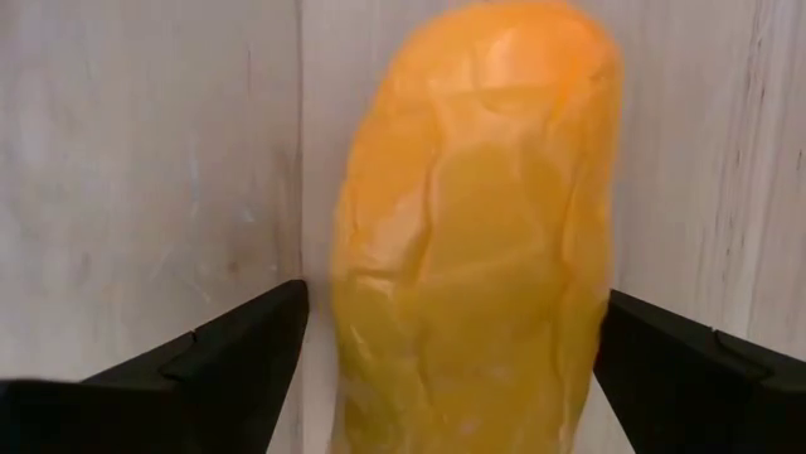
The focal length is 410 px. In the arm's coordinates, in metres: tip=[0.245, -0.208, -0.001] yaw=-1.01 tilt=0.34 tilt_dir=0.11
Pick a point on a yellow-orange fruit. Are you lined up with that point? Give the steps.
Yellow-orange fruit: at (472, 227)
Spot straight below the gripper: (444, 301)
Error right in the picture ≈ -0.002 m
Error up in the picture ≈ 0.021 m
Picture right, in the arm's axes = (cos(yaw), sin(yaw)) = (cos(-1.01), sin(-1.01)) = (0.532, -0.847)
Picture up, in the arm's axes = (-sin(yaw), cos(yaw)) = (0.847, 0.532)
Move = error right × picture right + error up × picture up = -0.002 × (0.532, -0.847) + 0.021 × (0.847, 0.532) = (0.017, 0.013) m
Target = tip + move = (0.245, -0.208) + (0.017, 0.013) = (0.262, -0.195) m
Distance to move = √(0.017² + 0.013²) = 0.021 m
Lined up (within 0.02 m)? 0.021 ≥ 0.02, so no
